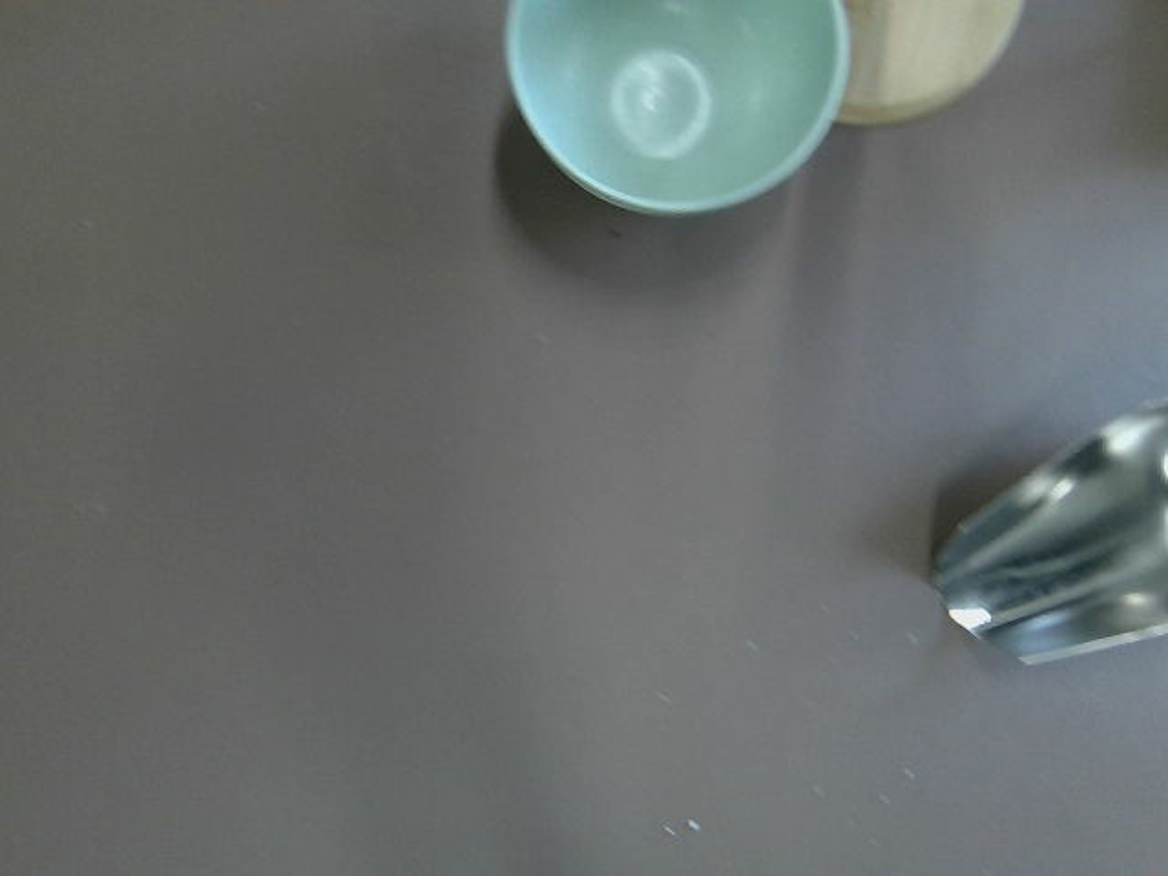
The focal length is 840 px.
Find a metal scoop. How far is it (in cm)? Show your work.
Pixel: (1052, 573)
Opposite edges: (1044, 464), (1089, 651)
Span in the image = √((1089 − 1044)² + (651 − 464)²) = 192 px
Real span ≈ 8.9 cm
Depth = focal length × real span / span in the image = 840 × 8.9 / 192 = 38.9 cm
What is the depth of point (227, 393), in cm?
37.4
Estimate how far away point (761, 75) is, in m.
0.365
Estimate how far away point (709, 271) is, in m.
0.387
